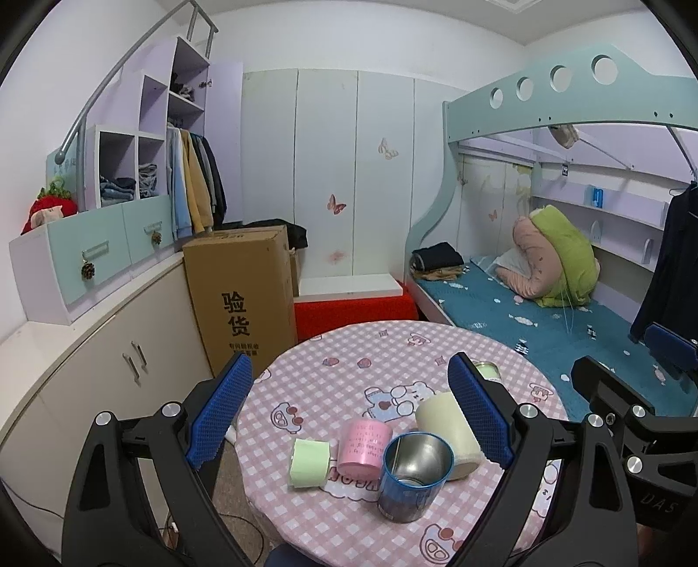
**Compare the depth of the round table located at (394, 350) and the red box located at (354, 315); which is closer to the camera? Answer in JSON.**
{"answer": "round table"}

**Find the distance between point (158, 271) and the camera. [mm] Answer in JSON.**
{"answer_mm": 859}

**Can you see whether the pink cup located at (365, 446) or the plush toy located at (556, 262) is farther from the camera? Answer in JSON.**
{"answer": "plush toy"}

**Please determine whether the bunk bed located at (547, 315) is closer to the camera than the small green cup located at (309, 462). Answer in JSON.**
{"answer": false}

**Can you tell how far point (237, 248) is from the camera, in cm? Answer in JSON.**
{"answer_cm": 100.9}

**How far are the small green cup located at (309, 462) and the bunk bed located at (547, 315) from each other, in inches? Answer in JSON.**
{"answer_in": 57.9}

